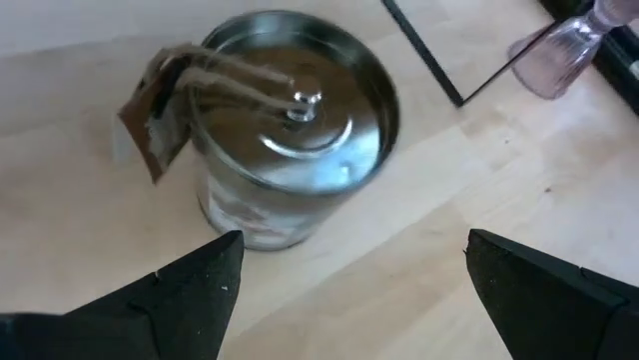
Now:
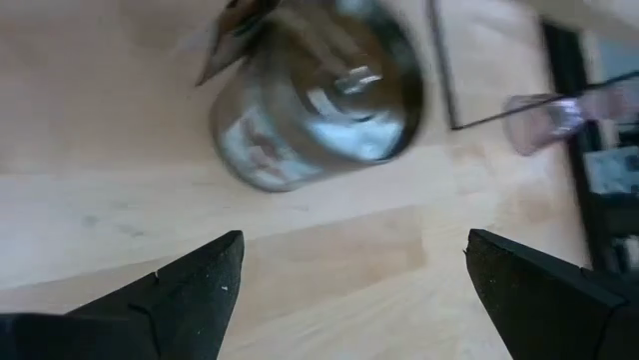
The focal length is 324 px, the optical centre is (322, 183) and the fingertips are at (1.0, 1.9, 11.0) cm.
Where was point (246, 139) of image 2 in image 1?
[223, 211]
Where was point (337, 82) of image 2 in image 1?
[290, 114]
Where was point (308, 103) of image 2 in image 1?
[264, 153]
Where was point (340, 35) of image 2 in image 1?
[265, 69]
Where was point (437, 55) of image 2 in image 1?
[409, 39]
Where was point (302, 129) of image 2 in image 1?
[263, 186]
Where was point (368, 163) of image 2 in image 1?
[354, 187]
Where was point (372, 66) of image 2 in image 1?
[311, 85]
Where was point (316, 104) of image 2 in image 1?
[275, 149]
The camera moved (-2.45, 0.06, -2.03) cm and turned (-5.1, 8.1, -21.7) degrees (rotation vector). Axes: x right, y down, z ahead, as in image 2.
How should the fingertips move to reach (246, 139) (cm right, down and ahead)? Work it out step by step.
Same point in image 1: (223, 211)
Lens distortion: small
Without the rotation = (223, 211) rotated by (5.1, -8.1, 21.7) degrees = (173, 134)
Disparity in x = 173 − 246 = -73 px
Pixels from centre = 173 − 322 = -149 px
Depth = (focal length × move right − pixels from centre × move ahead) / disparity = (324 × (-2.45) − (-149) × (-2.03)) / (-73) = (-793.8 − 302.47) / (-73) = -1096.27 / (-73) = 15.0 cm
Right of the camera = (x − centre x) × depth / focal length = (246 − 322) × 15.0 / 324 = -3.5 cm
Down from the camera = (y − centre y) × depth / focal length = (139 − 183) × 15.0 / 324 = -2.0 cm
From the fingertips = (right, down, depth) − fingertips = (-3.5, -2.0, 15.0) − (1.0, 1.9, 11.0) = (-4.5, -3.9, 4.0) cm
Between the fingers? no
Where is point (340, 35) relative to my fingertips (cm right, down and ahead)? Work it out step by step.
Same point in image 1: (265, 69)
Lens distortion: small
Without the rotation = (265, 69) rotated by (5.1, -8.1, 21.7) degrees = (270, 10)
Disparity in x = 270 − 340 = -70 px
Pixels from centre = 270 − 322 = -52 px
Depth = (focal length × move right − pixels from centre × move ahead) / disparity = (324 × (-2.45) − (-52) × (-2.03)) / (-70) = (-793.8 − 105.56) / (-70) = -899.36 / (-70) = 12.8 cm
Right of the camera = (x − centre x) × depth / focal length = (340 − 322) × 12.8 / 324 = 0.7 cm
Down from the camera = (y − centre y) × depth / focal length = (35 − 183) × 12.8 / 324 = -5.8 cm
From the fingertips = (right, down, depth) − fingertips = (0.7, -5.8, 12.8) − (1.0, 1.9, 11.0) = (-0.3, -7.7, 1.8) cm
Between the fingers? no
